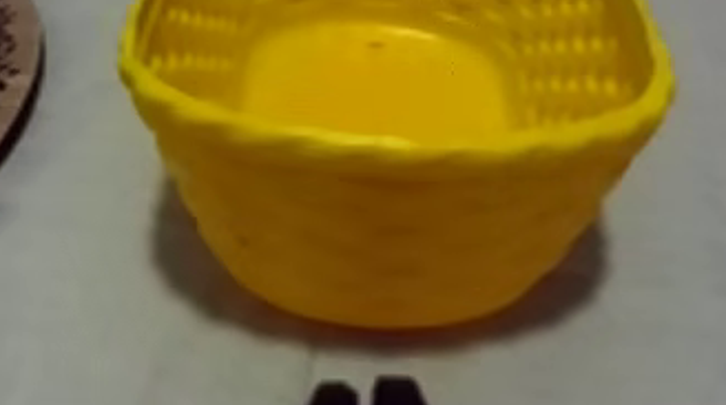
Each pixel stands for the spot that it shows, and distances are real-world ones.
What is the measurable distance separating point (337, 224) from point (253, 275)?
0.053 meters

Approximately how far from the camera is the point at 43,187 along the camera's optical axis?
359mm

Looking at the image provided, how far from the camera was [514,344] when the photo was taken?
0.315m

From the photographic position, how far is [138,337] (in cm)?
30.8

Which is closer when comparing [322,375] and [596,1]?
[322,375]

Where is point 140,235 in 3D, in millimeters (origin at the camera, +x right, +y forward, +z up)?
(-91, 343, -13)

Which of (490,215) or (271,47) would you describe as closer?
(490,215)

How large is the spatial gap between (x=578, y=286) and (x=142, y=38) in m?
0.192

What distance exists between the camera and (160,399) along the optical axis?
290 mm

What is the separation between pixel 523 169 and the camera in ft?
0.787

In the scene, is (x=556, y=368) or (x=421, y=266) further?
(x=556, y=368)

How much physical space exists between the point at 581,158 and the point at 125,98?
240 mm

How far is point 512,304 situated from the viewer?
0.328 metres

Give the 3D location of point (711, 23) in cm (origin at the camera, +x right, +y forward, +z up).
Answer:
(20.9, 48.2, 10.9)

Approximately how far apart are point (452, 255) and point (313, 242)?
0.044 metres

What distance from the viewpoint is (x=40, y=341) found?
30.3 cm

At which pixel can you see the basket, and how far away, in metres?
(395,224), 0.254 metres

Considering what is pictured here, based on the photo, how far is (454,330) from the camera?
318 millimetres
